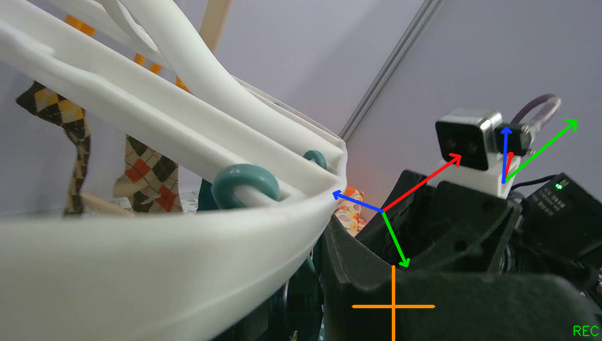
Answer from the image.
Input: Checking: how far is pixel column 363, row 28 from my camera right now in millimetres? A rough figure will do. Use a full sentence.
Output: Measured from the camera, pixel column 363, row 28 is 727 mm away.
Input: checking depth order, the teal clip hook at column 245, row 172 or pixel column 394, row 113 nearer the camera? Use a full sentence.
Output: In the depth comparison of the teal clip hook at column 245, row 172 and pixel column 394, row 113, the closer one is the teal clip hook at column 245, row 172.
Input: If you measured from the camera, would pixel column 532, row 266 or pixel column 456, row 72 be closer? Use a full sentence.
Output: Between pixel column 456, row 72 and pixel column 532, row 266, the nearer to the camera turns out to be pixel column 532, row 266.
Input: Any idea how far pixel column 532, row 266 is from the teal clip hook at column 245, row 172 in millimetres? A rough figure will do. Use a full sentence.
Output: The vector from pixel column 532, row 266 to the teal clip hook at column 245, row 172 has a length of 265 mm.
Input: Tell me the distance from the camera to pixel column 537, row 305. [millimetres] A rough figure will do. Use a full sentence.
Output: The camera sees pixel column 537, row 305 at a depth of 32 mm.
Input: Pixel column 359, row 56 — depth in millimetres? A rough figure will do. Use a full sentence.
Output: Measured from the camera, pixel column 359, row 56 is 786 mm away.
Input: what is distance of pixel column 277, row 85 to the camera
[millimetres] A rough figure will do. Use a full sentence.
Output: The distance between the lens and pixel column 277, row 85 is 681 mm.
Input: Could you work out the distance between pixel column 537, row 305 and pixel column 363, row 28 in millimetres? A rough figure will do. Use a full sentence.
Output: As the crow flies, pixel column 537, row 305 to pixel column 363, row 28 is 793 mm.
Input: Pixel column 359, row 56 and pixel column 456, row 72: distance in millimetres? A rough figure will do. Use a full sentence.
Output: Going straight from pixel column 359, row 56 to pixel column 456, row 72 covers 252 mm.
